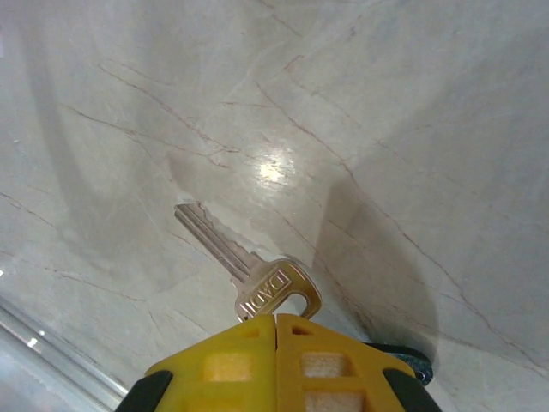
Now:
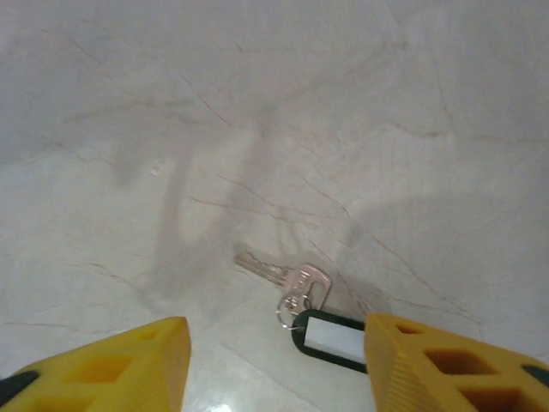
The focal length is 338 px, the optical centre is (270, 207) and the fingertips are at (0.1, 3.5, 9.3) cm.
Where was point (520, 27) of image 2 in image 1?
out of view
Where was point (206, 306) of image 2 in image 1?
[149, 269]
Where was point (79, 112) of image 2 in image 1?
out of view
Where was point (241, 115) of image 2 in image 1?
out of view
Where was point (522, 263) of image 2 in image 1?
out of view
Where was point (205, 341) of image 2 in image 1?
[158, 304]
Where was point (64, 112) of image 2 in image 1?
out of view
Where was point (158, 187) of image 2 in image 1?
[16, 84]
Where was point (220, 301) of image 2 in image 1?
[165, 268]
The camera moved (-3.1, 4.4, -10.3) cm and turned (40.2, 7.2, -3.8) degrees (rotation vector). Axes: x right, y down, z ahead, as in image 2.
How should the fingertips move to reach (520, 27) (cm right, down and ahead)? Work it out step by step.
Match in image 1: out of view, so can't triangulate
Depth by eye ≈ 16.6 cm
Right of the camera = (x − centre x) × depth ÷ focal length = (520 − 270) × 16.6 ÷ 338 = 12.3 cm
Down from the camera = (y − centre y) × depth ÷ focal length = (27 − 207) × 16.6 ÷ 338 = -8.8 cm
From the fingertips = (right, down, depth) − fingertips = (12.3, -8.8, 16.6) − (0.1, 3.5, 9.3) = (12.2, -12.3, 7.3) cm
If I closed now, would that point be between the fingertips? no
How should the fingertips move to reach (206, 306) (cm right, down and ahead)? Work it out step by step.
Match in image 1: (149, 269)
Lens distortion: small
Corrected for the turn = (149, 269) rotated by (-40.2, -7.2, 3.8) degrees = (-7, 622)
Parallax in y = 622 − 306 = 316 px
Pixels from centre = 622 − 207 = 415 px
Depth = (focal length × move down − pixels from centre × move ahead) ÷ parallax = (338 × 4.4 − 415 × (-10.3)) ÷ 316 = (1487.2 − (-4274.5)) ÷ 316 = 5761.7 ÷ 316 = 18.2 cm
Right of the camera = (x − centre x) × depth ÷ focal length = (206 − 270) × 18.2 ÷ 338 = -3.4 cm
Down from the camera = (y − centre y) × depth ÷ focal length = (306 − 207) × 18.2 ÷ 338 = 5.3 cm
From the fingertips = (right, down, depth) − fingertips = (-3.4, 5.3, 18.2) − (0.1, 3.5, 9.3) = (-3.5, 1.8, 8.9) cm
If I closed now, would that point be between the fingertips? no
